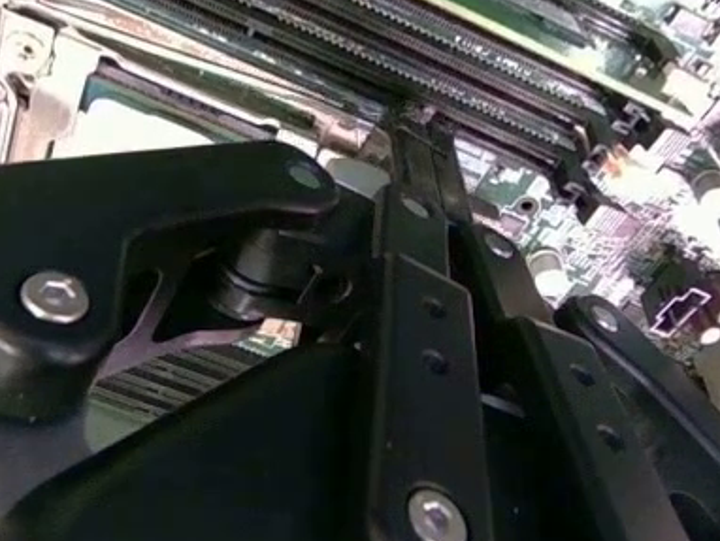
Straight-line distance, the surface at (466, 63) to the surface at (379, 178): 0.034 metres.
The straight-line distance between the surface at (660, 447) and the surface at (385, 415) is 0.051 metres.
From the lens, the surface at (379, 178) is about 0.133 metres away.
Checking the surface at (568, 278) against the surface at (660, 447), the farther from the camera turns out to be the surface at (568, 278).
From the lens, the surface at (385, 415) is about 0.073 metres away.
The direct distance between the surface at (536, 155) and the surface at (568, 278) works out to 0.041 metres.
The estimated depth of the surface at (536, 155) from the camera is 0.158 metres.
